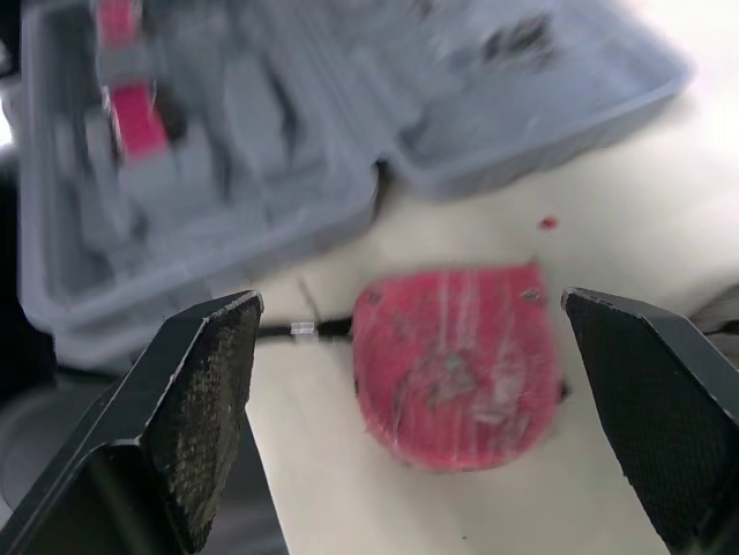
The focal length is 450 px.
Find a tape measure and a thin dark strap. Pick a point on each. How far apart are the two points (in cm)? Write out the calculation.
Tape measure: at (456, 360), depth ~ 13.2 cm
Thin dark strap: at (306, 330), depth ~ 15.1 cm
Gap across the image ~ 4.7 cm
Depth gap = 15.1 - 13.2 = 1.9 cm
Distance = sqrt(gap across the image**2 + depth gap**2) = sqrt(4.7**2 + 1.9**2) = 5.1 cm
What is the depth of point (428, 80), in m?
0.192
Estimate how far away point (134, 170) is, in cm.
17.2
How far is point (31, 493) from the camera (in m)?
0.052
